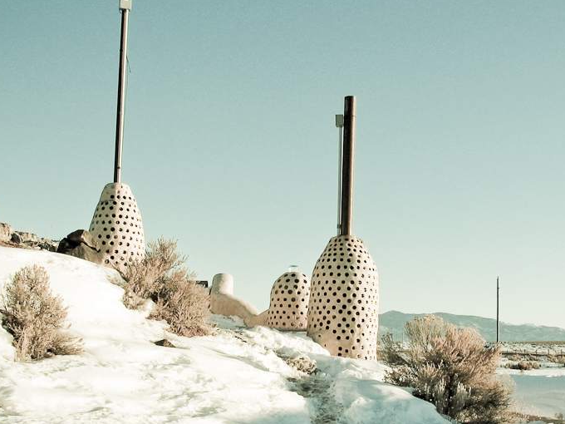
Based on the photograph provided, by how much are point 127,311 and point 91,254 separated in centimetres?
230

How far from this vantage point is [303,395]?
762 centimetres

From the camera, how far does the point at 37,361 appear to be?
218 inches

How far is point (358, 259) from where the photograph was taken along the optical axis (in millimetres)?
11935

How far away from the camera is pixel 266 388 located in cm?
700

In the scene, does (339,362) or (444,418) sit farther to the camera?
(339,362)

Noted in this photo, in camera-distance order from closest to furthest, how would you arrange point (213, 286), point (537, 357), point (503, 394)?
point (503, 394), point (213, 286), point (537, 357)

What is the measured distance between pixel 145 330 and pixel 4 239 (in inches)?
125

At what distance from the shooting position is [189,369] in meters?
6.51

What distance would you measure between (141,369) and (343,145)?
8.86m

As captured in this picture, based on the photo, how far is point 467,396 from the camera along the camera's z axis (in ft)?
25.0

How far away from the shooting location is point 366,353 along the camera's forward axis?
37.6 feet

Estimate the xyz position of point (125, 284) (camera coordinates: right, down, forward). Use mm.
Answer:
(-2247, 1039, 8831)

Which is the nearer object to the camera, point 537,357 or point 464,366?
point 464,366

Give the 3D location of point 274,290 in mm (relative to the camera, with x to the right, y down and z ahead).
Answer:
(-172, 1698, 13410)

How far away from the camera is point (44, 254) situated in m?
8.13

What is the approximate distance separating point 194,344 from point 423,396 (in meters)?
3.02

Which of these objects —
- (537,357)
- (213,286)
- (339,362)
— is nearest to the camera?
(339,362)

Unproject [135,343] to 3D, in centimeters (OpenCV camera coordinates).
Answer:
(-165, 148, 692)

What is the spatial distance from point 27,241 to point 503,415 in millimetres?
9820

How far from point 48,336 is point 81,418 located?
4.71 ft

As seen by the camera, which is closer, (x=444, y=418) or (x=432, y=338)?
(x=444, y=418)

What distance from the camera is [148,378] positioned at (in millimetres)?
5959
